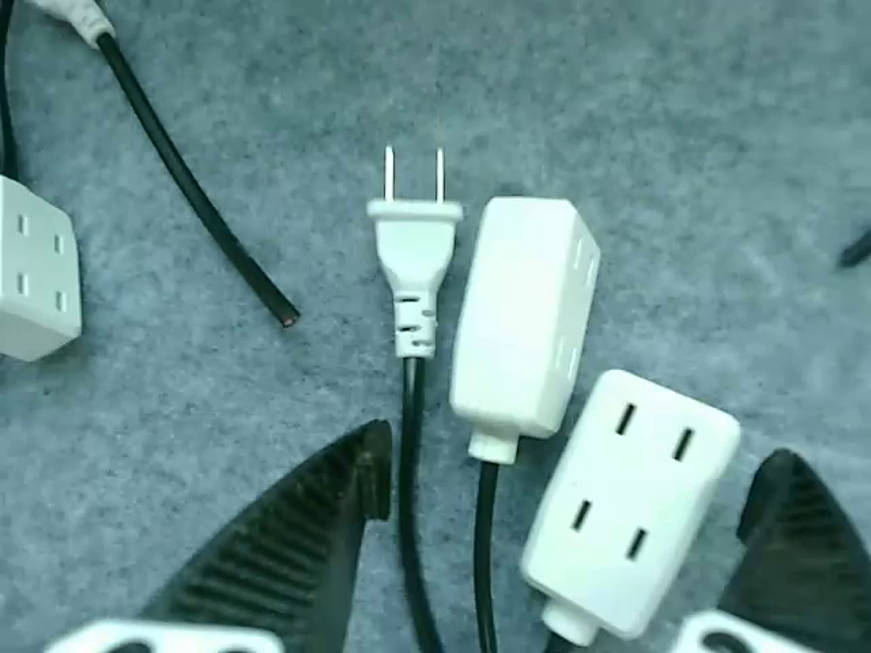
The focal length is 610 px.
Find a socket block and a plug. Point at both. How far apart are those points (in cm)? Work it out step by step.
Socket block: pixel (524, 313), depth ≈ 12.9 cm
Plug: pixel (415, 260), depth ≈ 15.2 cm
Difference in the image plane ≈ 2.8 cm
Depth difference = 15.2 - 12.9 = 2.3 cm
Total distance = sqrt(difference in the image plane^2 + depth difference^2) = sqrt(2.8^2 + 2.3^2) = 3.6 cm
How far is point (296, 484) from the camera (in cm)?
10.1
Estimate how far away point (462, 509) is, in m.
0.15
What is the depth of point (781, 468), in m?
0.10
